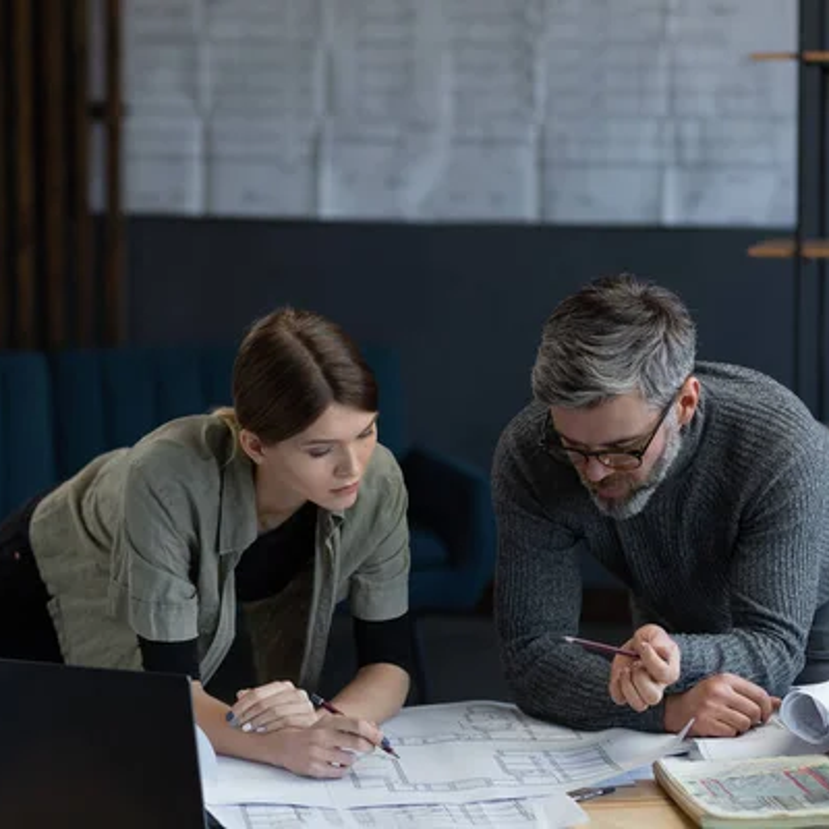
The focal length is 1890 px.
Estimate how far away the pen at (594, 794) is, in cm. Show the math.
Opposite edges: (572, 797), (614, 787)
Physical size across the view ≈ 4.8 cm
Size in pixels = √((614 − 572)² + (797 − 787)²) = 43 px
Depth = focal length × physical size ÷ size in pixels = 1890 × 4.8 ÷ 43 = 211.0 cm
